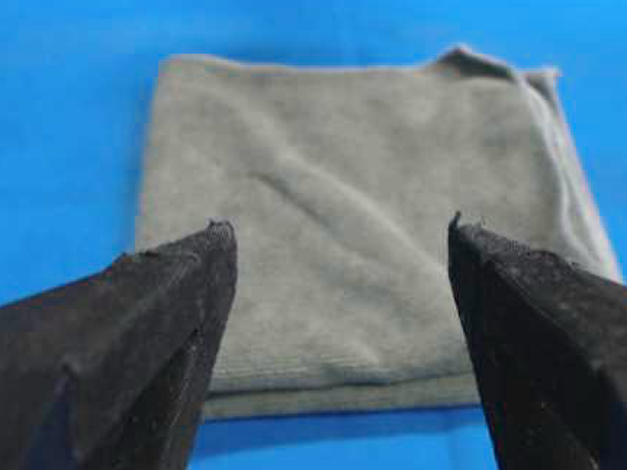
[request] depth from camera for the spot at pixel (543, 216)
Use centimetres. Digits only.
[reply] 44.6
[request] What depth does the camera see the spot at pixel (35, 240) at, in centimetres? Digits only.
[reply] 48.0
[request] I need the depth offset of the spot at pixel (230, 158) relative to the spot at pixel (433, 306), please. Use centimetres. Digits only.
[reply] 8.9
